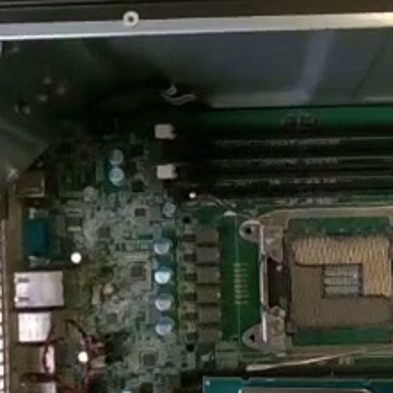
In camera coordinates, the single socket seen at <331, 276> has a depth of 36.1 cm.
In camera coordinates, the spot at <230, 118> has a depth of 37.6 cm.
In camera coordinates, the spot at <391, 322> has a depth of 35.5 cm.
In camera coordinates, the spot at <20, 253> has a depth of 36.4 cm.
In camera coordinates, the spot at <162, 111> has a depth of 38.1 cm.
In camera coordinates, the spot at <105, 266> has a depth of 37.6 cm.
